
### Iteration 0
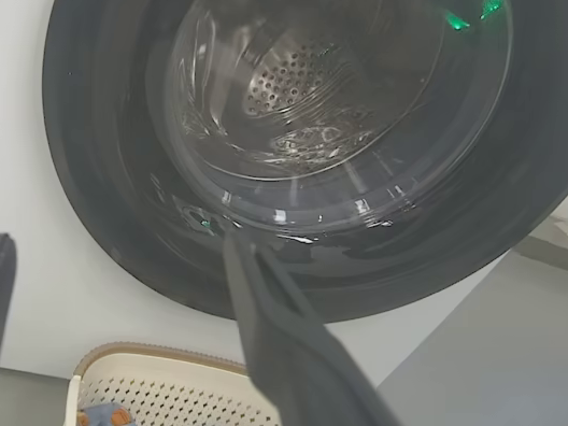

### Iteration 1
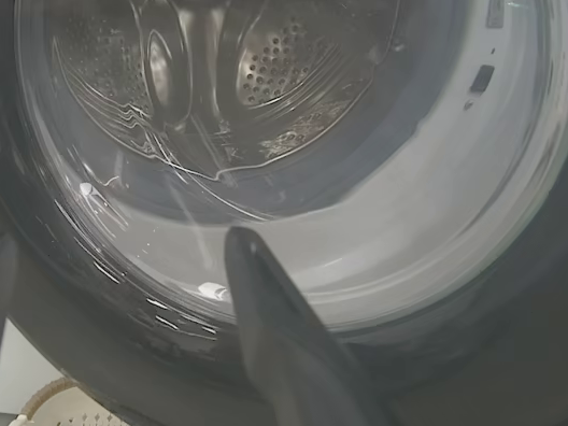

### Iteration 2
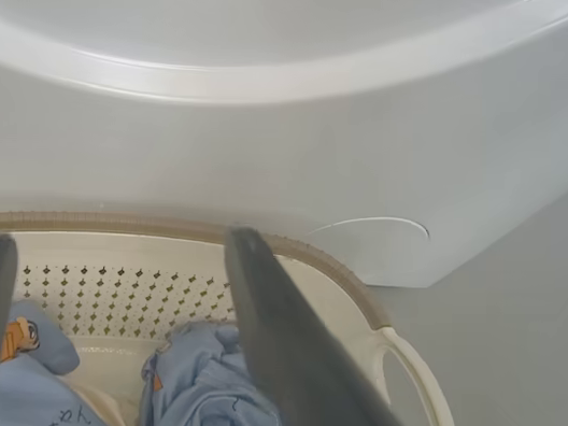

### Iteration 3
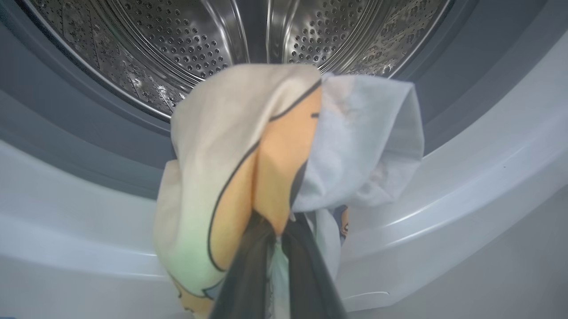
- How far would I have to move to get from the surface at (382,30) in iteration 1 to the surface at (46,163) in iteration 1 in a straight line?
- about 27.3 cm
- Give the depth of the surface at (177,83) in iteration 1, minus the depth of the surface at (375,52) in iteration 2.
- 14.9 cm
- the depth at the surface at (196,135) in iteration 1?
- about 45.2 cm
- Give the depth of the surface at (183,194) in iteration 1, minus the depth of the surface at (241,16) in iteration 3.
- 12.5 cm
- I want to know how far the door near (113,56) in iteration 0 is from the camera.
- about 36.7 cm
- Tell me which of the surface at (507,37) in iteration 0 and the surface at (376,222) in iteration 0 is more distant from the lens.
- the surface at (376,222) in iteration 0
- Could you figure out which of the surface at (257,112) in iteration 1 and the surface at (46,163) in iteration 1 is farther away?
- the surface at (257,112) in iteration 1
